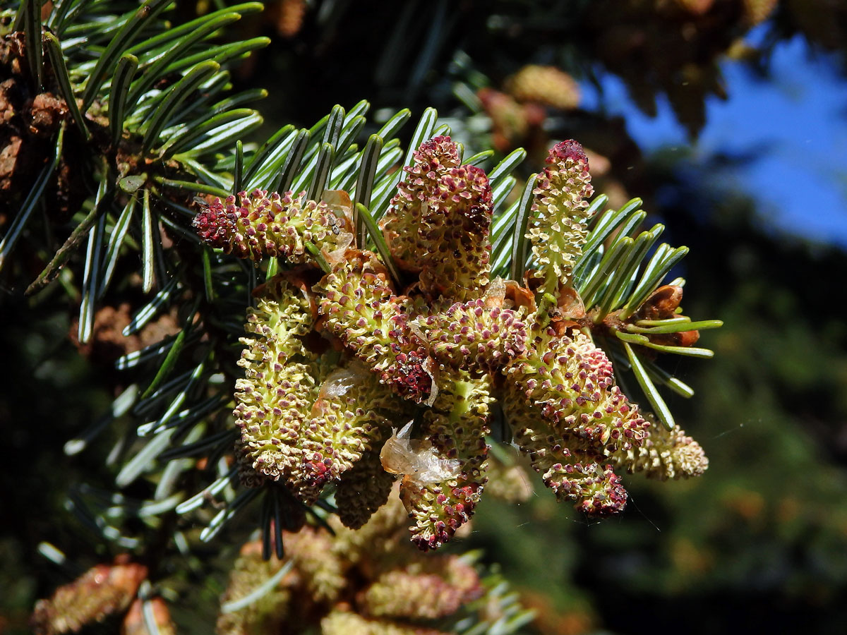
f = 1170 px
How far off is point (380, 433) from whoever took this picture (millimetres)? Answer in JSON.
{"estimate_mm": 137}
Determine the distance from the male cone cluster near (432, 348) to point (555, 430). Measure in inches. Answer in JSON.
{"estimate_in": 0.7}
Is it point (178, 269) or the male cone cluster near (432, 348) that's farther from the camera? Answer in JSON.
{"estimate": "point (178, 269)"}
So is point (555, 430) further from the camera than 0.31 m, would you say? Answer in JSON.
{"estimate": false}
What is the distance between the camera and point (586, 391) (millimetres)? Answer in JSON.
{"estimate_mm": 129}
